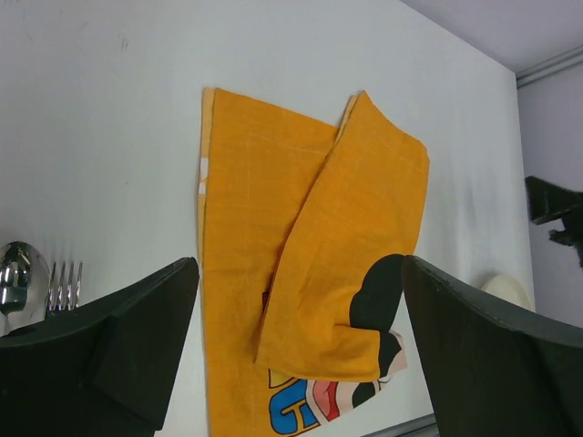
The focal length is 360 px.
The straight-line distance between the gripper tips and the cloth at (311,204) is 32 centimeters.
The distance from the fingertips to the metal utensil at (23,264) is 25 centimeters.
